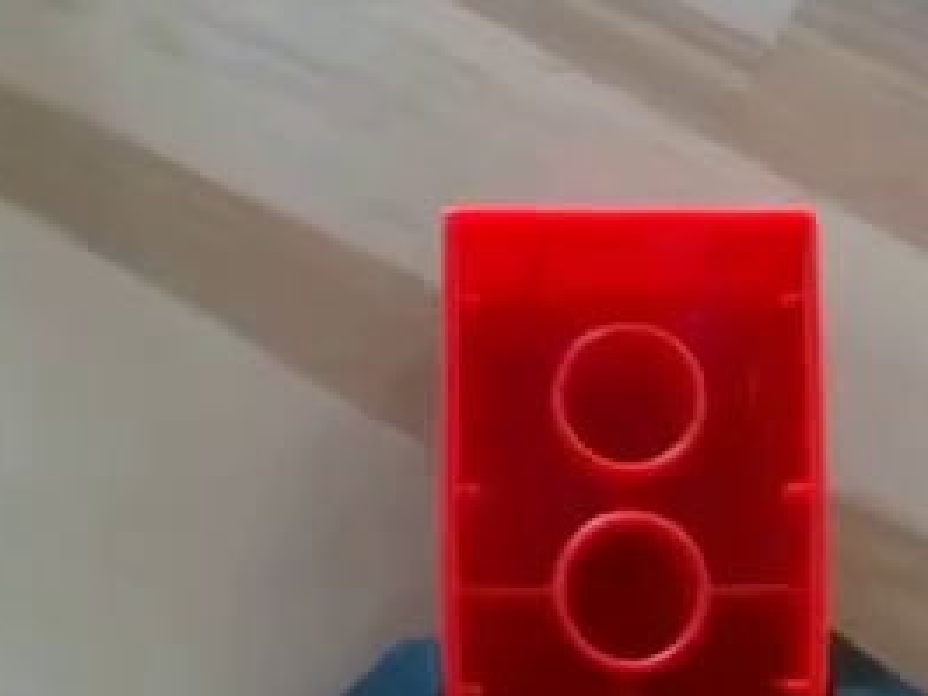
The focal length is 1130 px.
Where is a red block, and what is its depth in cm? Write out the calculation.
Location: (632, 466)
Opposite edges: (446, 605), (821, 605)
Apparent size = 821 − 446 = 375 px
True size ≈ 2.9 cm
Distance = focal length × true size / apparent size = 1130 × 2.9 / 375 = 8.7 cm
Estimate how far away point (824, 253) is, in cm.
11.6
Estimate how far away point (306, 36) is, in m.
0.119
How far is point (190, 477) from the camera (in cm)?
11.3
